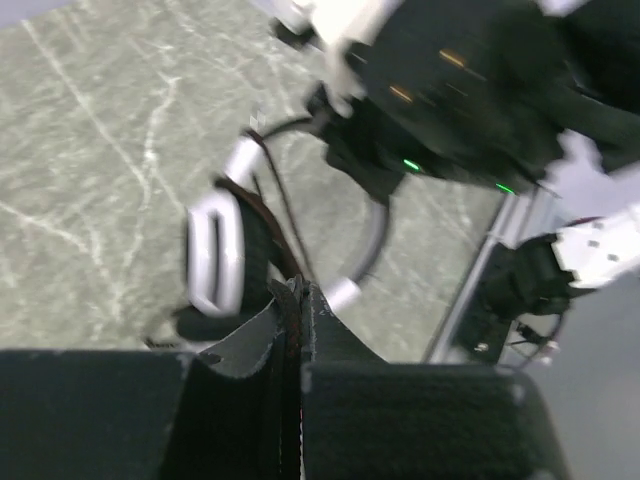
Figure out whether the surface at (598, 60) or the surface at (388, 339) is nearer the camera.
the surface at (598, 60)
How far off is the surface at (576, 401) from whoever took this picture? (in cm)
roughly 53.4 cm
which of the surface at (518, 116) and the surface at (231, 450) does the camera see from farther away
the surface at (518, 116)
